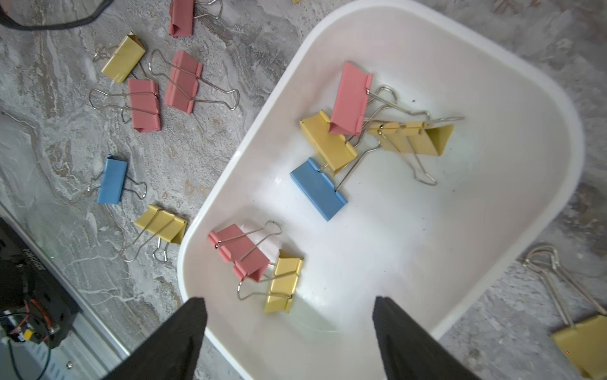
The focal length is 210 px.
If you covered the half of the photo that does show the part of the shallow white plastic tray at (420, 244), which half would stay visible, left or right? left
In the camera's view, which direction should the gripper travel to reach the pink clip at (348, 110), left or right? right
